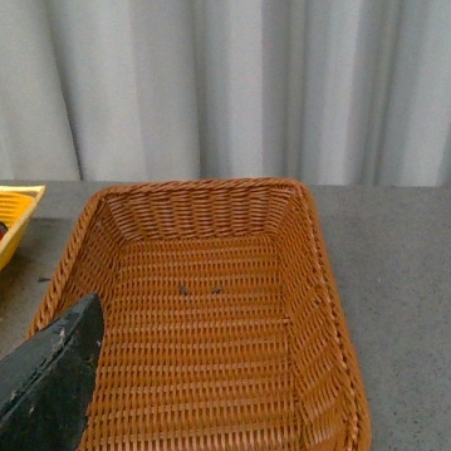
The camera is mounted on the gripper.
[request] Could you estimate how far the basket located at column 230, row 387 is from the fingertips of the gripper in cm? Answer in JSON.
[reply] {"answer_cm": 32.5}
